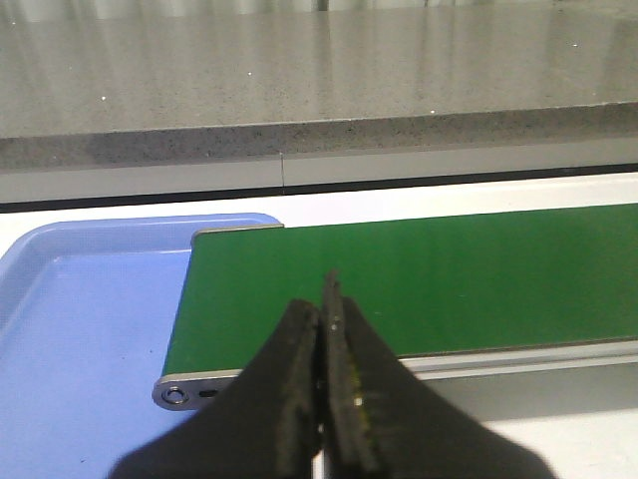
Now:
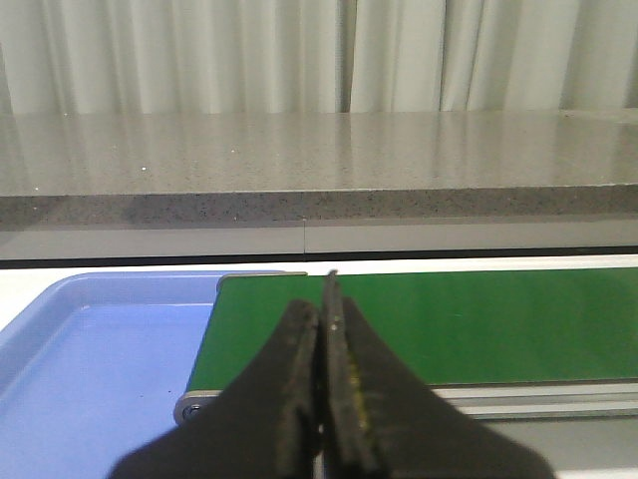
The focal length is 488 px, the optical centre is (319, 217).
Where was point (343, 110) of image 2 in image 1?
[321, 7]
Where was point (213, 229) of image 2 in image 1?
[185, 166]
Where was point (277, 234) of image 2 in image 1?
[253, 168]
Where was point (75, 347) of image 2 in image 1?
[51, 305]
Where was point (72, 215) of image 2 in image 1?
[30, 157]
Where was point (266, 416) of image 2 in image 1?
on the gripper
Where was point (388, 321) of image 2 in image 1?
[368, 280]
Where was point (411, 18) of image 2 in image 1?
out of view
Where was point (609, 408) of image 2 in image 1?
[584, 365]
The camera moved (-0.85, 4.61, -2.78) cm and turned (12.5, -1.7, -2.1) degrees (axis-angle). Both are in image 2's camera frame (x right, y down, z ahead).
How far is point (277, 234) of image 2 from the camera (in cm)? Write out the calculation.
Same point in image 1: (253, 168)
Lens distortion: small
With the camera's turn undone = (253, 168) rotated by (-12.5, 1.7, 2.1) degrees = (268, 273)
Shift in y = 273 - 234 = 39 px
Pixels from centre = 273 - 217 = 56 px
Depth = (focal length · move down - pixels from centre · move ahead) / shift = (488 · 4.61 - 56 · (-2.78)) / 39 = (2249.68 - (-155.68)) / 39 = 2405.36 / 39 = 61.7 cm
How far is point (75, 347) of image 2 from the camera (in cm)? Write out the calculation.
Same point in image 1: (51, 305)
Lens distortion: small
With the camera's turn undone = (51, 305) rotated by (-12.5, 1.7, 2.1) degrees = (48, 408)
Shift in y = 408 - 347 = 61 px
Pixels from centre = 408 - 217 = 191 px
Depth = (focal length · move down - pixels from centre · move ahead) / shift = (488 · 4.61 - 191 · (-2.78)) / 61 = (2249.68 - (-530.98)) / 61 = 2780.66 / 61 = 45.6 cm
